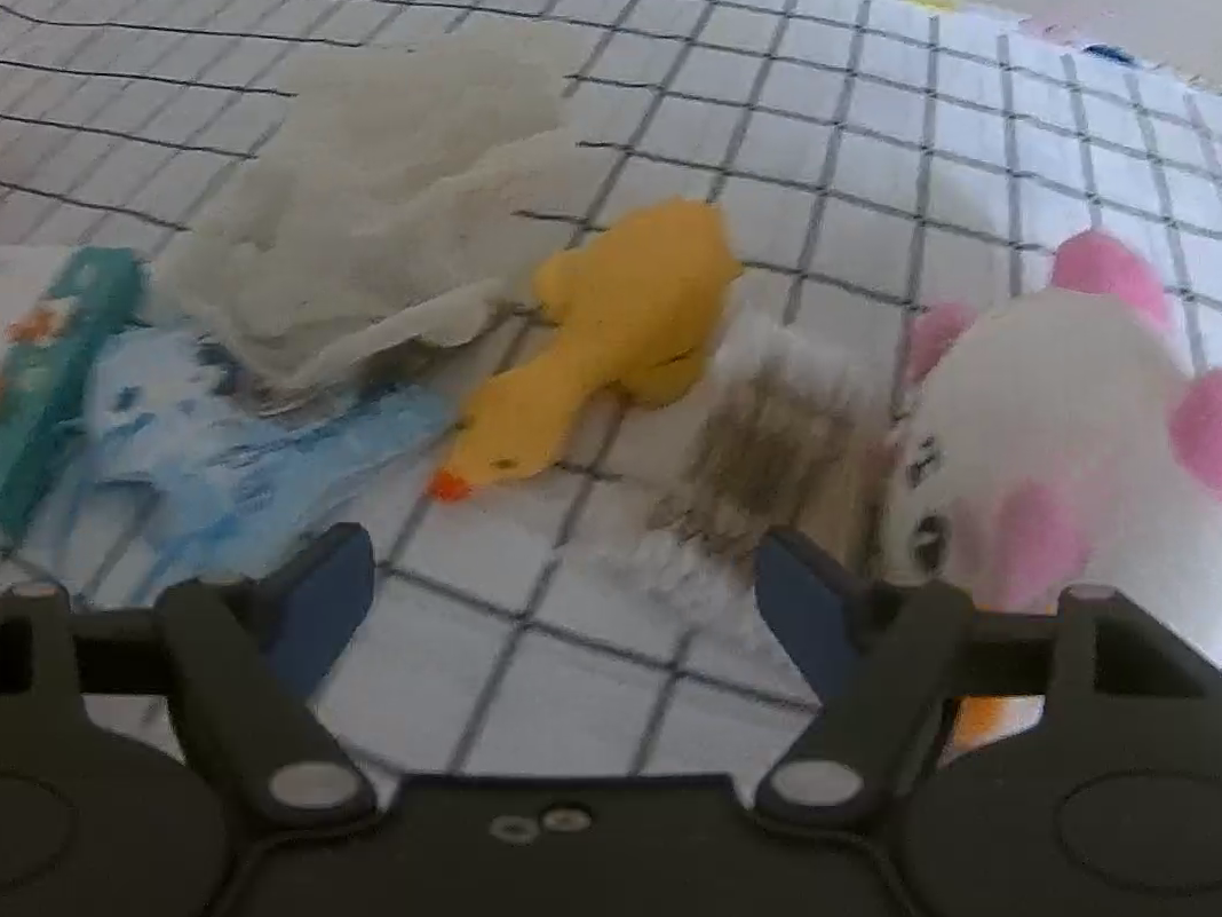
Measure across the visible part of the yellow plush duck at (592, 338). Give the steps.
Physical size ≈ 8.9 cm
Edges: (462, 408), (735, 262)
Size in the image = √((735 − 462)² + (408 − 262)²) = 310 px
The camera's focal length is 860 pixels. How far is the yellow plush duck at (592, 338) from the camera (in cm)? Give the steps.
Distance = focal length × physical size / size in the image = 860 × 8.9 / 310 = 24.7 cm
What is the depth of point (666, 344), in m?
0.238
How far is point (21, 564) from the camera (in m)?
0.208
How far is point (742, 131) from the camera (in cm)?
33.3
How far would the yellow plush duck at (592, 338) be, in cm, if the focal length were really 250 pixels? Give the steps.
Distance = focal length × physical size / size in the image = 250 × 8.9 / 310 = 7.2 cm
